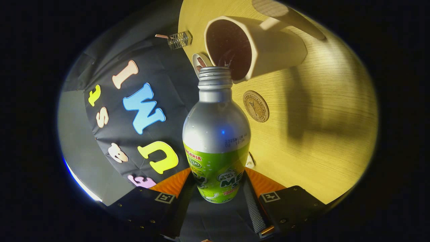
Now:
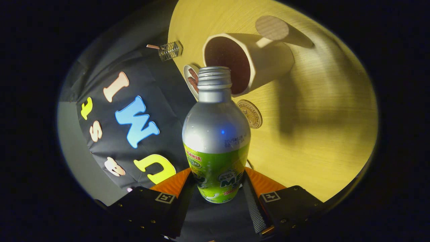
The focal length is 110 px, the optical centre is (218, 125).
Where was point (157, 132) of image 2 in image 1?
[163, 119]
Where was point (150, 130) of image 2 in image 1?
[156, 116]
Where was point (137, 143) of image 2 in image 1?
[143, 129]
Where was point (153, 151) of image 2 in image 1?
[158, 137]
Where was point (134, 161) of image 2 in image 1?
[138, 147]
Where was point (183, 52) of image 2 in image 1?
[192, 41]
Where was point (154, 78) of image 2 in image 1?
[163, 66]
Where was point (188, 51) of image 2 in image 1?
[197, 41]
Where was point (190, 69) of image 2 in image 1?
[198, 58]
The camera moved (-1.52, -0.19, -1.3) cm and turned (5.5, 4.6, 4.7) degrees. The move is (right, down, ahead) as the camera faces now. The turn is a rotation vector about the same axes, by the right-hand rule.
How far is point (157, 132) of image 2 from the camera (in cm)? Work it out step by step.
Same point in image 1: (163, 119)
Lens distortion: too large to triangulate
Depth by eye ≈ 68.8 cm
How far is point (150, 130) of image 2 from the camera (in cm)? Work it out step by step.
Same point in image 1: (156, 116)
Lens distortion: too large to triangulate
Depth by eye ≈ 67.1 cm
